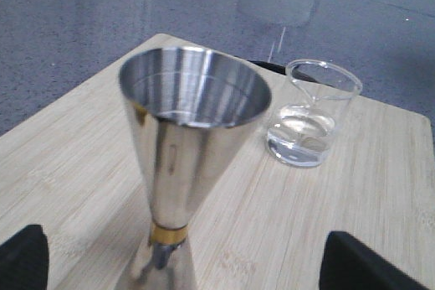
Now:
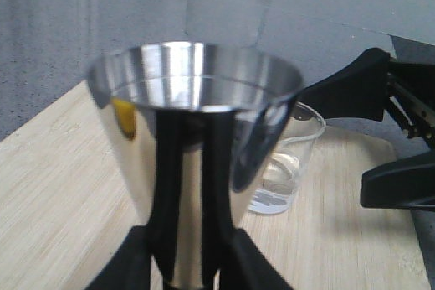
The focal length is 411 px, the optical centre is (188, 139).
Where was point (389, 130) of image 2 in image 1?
[431, 109]
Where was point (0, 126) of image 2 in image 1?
[71, 77]
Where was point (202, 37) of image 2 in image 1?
[254, 11]
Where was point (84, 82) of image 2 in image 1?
[143, 44]
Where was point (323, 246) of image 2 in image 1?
[349, 198]
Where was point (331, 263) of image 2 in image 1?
[355, 211]
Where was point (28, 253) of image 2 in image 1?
[97, 175]
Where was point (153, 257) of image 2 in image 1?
on the gripper
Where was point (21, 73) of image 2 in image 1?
[88, 34]
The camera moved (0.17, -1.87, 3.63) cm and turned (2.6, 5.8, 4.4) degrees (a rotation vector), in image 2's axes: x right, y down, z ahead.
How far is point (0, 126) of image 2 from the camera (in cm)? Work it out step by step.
Same point in image 1: (71, 77)
Lens distortion: small
Corrected for the turn = (71, 77) rotated by (-2.6, -5.8, -4.4) degrees = (21, 105)
Disparity in x = 21 − 0 = 21 px
Pixels from centre = 21 − 188 = -167 px
Depth = (focal length × move right − pixels from centre × move ahead) ÷ disparity = (411 × 0.17 − (-167) × 3.63) ÷ 21 = (69.87 − (-606.21)) ÷ 21 = 676.08 ÷ 21 = 32.2 cm
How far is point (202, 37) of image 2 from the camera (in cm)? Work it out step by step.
Same point in image 1: (254, 11)
Lens distortion: small
Corrected for the turn = (254, 11) rotated by (-2.6, -5.8, -4.4) degrees = (202, 29)
Disparity in y = 29 − 37 = -8 px, too small to triangulate
Estimated depth ≈ 58.3 cm
